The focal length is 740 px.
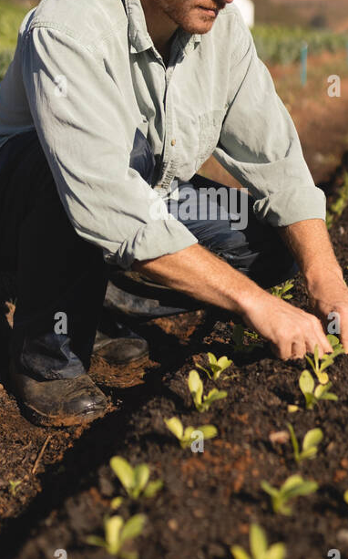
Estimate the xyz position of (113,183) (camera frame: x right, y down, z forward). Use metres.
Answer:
(-0.18, -0.29, 2.24)

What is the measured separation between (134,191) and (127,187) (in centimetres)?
2

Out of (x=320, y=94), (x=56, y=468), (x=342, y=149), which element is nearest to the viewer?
(x=56, y=468)

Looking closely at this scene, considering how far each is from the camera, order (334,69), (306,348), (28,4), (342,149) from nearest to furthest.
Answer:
(306,348) → (342,149) → (334,69) → (28,4)

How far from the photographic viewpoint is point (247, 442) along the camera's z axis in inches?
89.3

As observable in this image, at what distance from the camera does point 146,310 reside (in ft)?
11.1

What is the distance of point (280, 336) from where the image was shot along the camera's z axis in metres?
2.18

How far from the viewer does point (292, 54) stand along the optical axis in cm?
2035

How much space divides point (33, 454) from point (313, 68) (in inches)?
700

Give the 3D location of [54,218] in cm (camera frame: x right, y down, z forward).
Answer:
(-43, -22, 268)

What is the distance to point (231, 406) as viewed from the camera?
8.07 feet

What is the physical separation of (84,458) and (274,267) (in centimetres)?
113

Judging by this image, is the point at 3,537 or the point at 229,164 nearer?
the point at 3,537

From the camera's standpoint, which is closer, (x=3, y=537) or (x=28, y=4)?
(x=3, y=537)

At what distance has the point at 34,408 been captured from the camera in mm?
2905

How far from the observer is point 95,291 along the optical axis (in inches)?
110

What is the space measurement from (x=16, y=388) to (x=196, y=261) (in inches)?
43.2

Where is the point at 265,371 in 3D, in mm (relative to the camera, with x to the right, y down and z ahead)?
(331, 329, 2685)

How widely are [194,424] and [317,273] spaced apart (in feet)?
2.29

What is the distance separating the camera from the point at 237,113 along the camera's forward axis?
2.92m

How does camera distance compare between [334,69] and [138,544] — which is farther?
[334,69]

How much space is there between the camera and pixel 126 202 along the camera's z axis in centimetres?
225

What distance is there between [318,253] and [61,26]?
3.87ft
